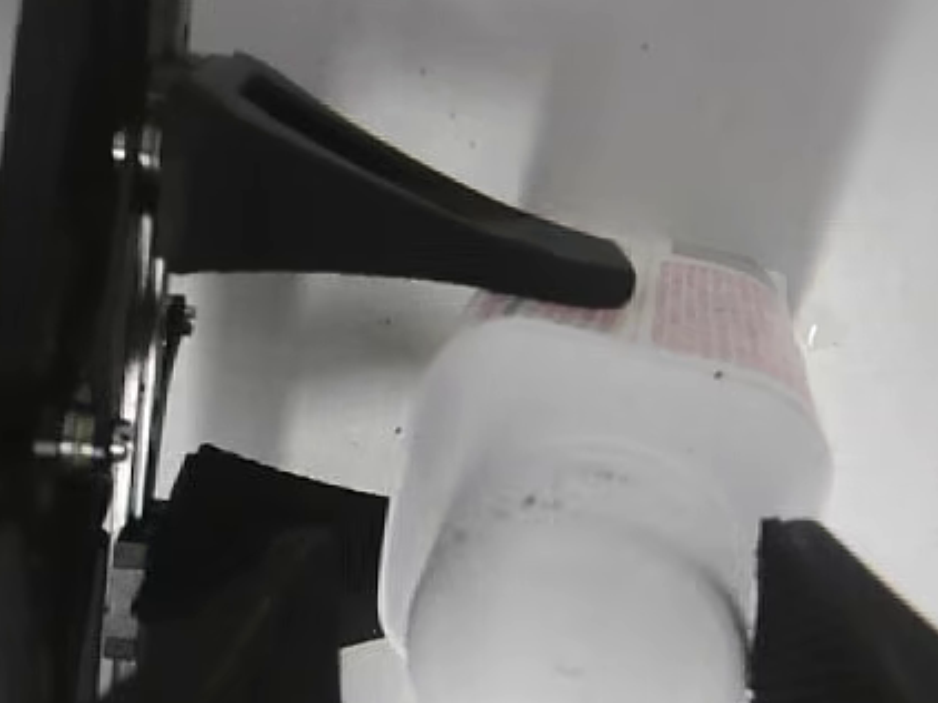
[INFO] the white cap left-right offset from the gripper axis: Right by 0.3 centimeters
[INFO] the bottle left-right offset from the gripper axis: Right by 0.7 centimeters
[INFO] TCP to the bottle along tool axis: 1.3 centimeters
[INFO] Camera frame vertical offset sign from the tool axis for the bottle: Up
[INFO] the white cap camera distance: 11.9 centimeters
